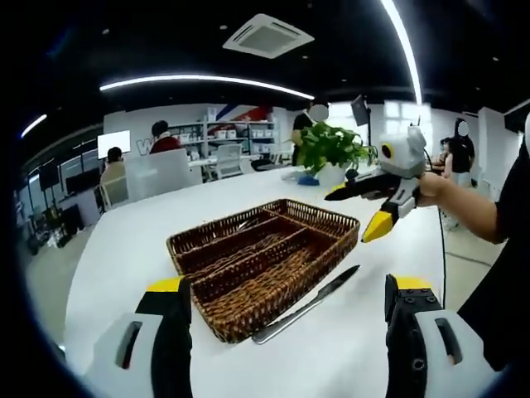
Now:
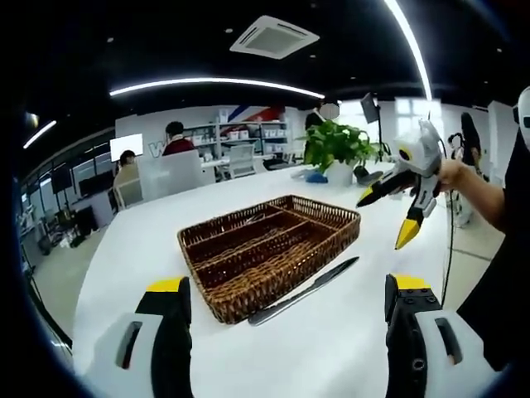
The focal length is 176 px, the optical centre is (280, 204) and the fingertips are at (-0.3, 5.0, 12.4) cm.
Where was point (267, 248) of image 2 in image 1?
[265, 257]
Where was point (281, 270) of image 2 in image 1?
[286, 285]
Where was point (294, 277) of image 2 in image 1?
[298, 290]
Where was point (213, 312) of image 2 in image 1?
[214, 332]
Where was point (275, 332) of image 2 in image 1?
[278, 346]
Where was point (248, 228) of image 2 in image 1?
[242, 235]
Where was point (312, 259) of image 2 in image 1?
[315, 270]
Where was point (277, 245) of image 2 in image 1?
[275, 253]
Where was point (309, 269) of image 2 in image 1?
[312, 281]
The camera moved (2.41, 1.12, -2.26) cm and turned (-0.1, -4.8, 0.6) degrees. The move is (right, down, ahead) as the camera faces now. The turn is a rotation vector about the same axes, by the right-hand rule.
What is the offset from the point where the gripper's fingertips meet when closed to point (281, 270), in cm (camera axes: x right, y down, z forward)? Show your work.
Match in image 1: (286, 285)
Lens distortion: small
Without the rotation = (286, 285) rotated by (0.1, 4.8, -0.6) degrees = (302, 285)
Parallax in x = 302 - 281 = 21 px
Pixels from centre = 302 - 280 = 22 px
Depth = (focal length * move right - pixels from centre * move ahead) / parallax = (176 * 2.41 - 22 * (-2.26)) / 21 = (424.16 - (-49.72)) / 21 = 473.88 / 21 = 22.6 cm
Right of the camera ~ 0.0 cm
Down from the camera ~ 9.0 cm
From the fingertips = (right, down, depth) - fingertips = (0.0, 9.0, 22.6) - (-0.3, 5.0, 12.4) = (0.3, 4.0, 10.2) cm
Between the fingers? no
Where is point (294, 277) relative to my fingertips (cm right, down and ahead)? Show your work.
Match in image 1: (298, 290)
Lens distortion: small
Without the rotation = (298, 290) rotated by (0.1, 4.8, -0.6) degrees = (314, 290)
Parallax in x = 314 - 294 = 20 px
Pixels from centre = 314 - 280 = 34 px
Depth = (focal length * move right - pixels from centre * move ahead) / parallax = (176 * 2.41 - 34 * (-2.26)) / 20 = (424.16 - (-76.84)) / 20 = 501 / 20 = 25.1 cm
Right of the camera ~ 2.1 cm
Down from the camera ~ 11.1 cm
From the fingertips = (right, down, depth) - fingertips = (2.1, 11.1, 25.1) - (-0.3, 5.0, 12.4) = (2.4, 6.1, 12.7) cm
Between the fingers? no
